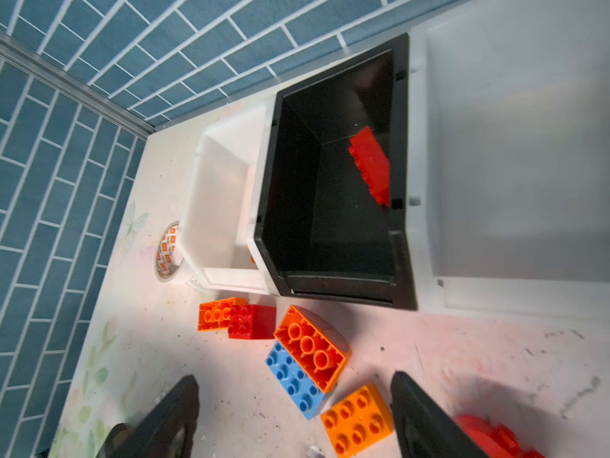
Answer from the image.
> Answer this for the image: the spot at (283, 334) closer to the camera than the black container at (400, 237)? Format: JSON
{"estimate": false}
